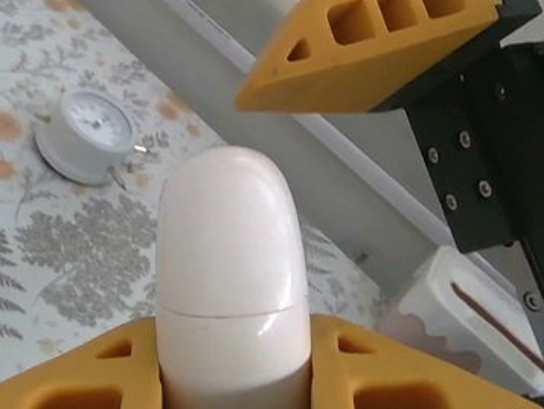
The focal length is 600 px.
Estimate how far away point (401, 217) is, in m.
0.787
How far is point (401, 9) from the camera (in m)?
0.143
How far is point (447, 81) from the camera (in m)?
0.183
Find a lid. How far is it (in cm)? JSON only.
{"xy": [229, 241], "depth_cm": 7.3}
